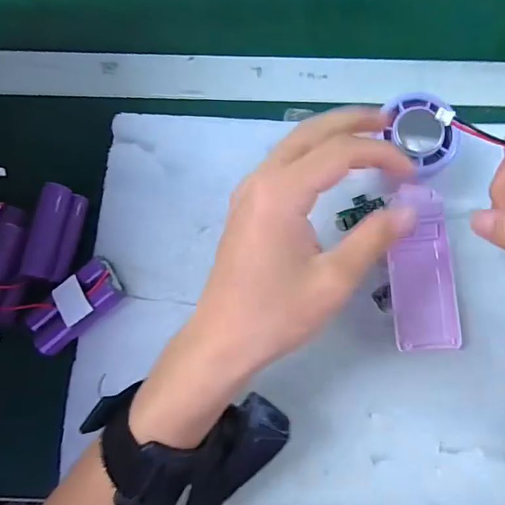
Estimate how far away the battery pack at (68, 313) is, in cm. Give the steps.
Endpoints: (33, 343), (115, 272)
Actual size ≈ 7.4 cm
Size in pixels = √((115 − 33)² + (343 − 272)²) = 108 px
Focal length ≈ 440 px
Depth = focal length × actual size / size in pixels = 440 × 7.4 / 108 = 30.1 cm
